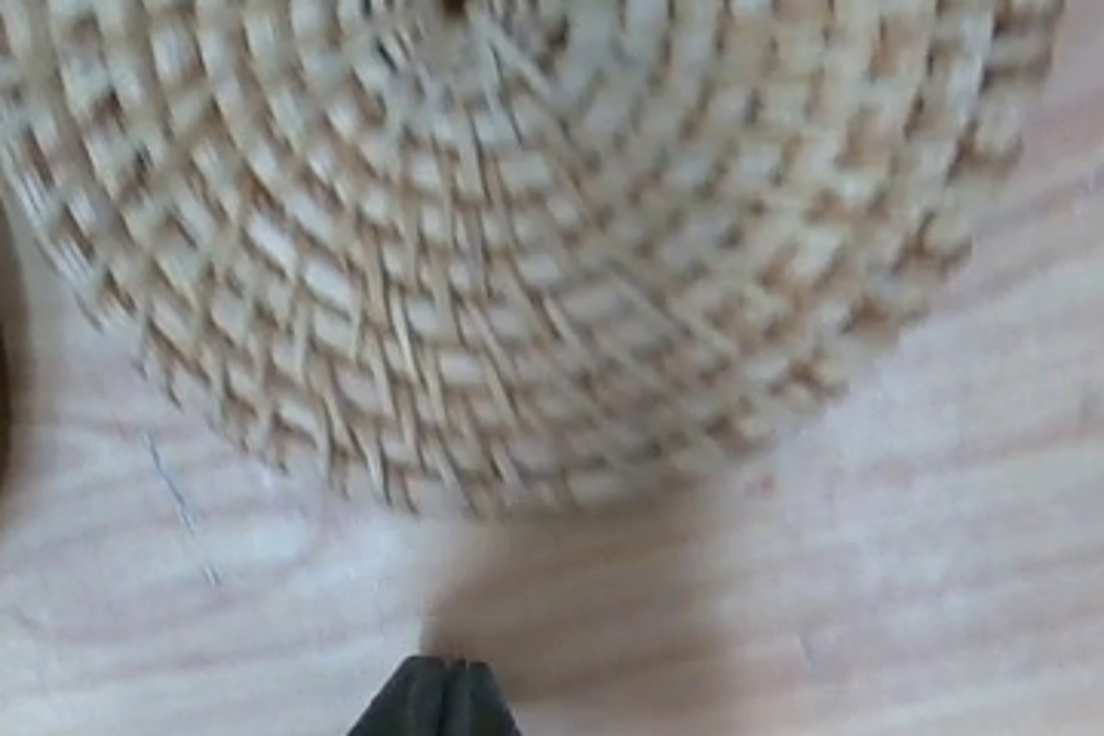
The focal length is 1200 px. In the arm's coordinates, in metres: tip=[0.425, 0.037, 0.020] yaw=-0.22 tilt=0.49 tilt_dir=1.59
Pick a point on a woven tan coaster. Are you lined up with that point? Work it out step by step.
Woven tan coaster: at (501, 157)
Where the gripper would land: (445, 691)
Error right in the image: about 0.007 m
Error up in the image: about 0.064 m
Image right, in the arm's axes = (cos(yaw), sin(yaw)) = (cos(-0.22), sin(-0.22)) = (0.976, -0.218)
Image up, in the arm's axes = (-sin(yaw), cos(yaw)) = (0.218, 0.976)
Move = error right * image right + error up * image up = 0.007 * (0.976, -0.218) + 0.064 * (0.218, 0.976) = (0.021, 0.061) m
Target = tip + move = (0.425, 0.037) + (0.021, 0.061) = (0.446, 0.098) m
Length of the move = sqrt(0.021^2 + 0.061^2) = 0.065 m
Lined up (within 0.02 m)? 0.065 >= 0.02, so no
